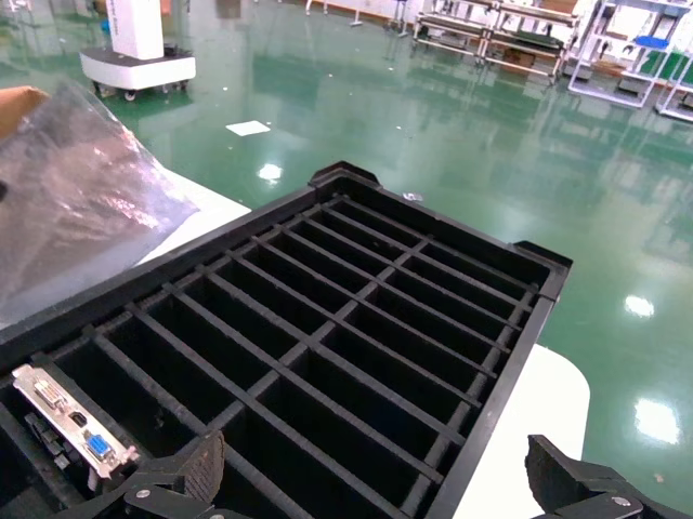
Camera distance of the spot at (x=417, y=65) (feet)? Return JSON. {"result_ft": 17.1}
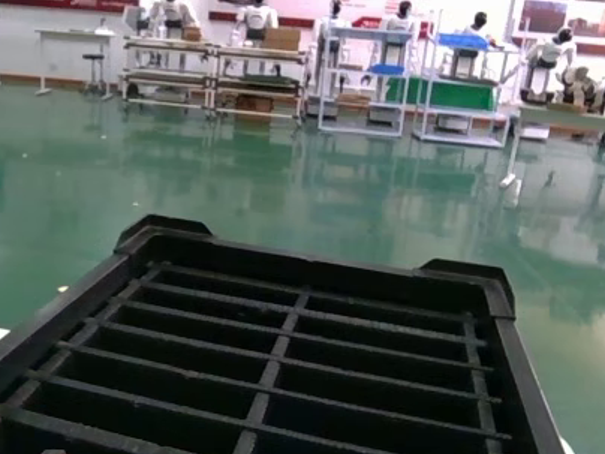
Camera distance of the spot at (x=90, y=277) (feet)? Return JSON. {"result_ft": 1.5}
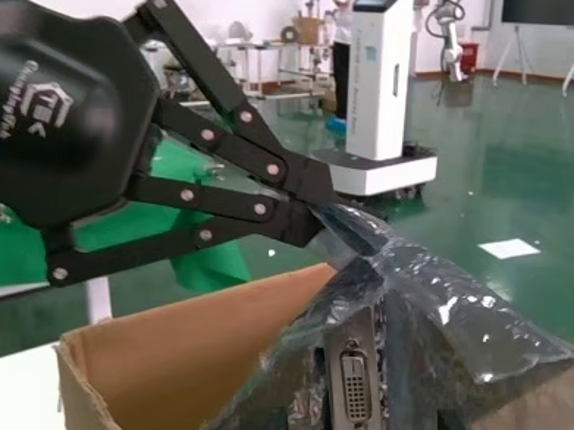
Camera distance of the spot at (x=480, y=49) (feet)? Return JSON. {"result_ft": 23.3}
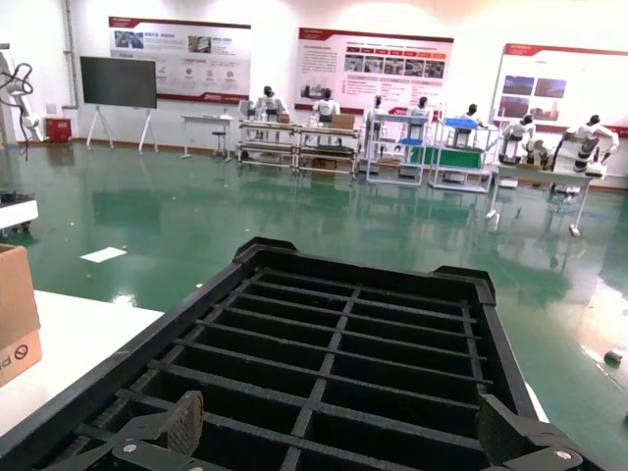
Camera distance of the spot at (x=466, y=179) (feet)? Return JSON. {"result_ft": 20.0}
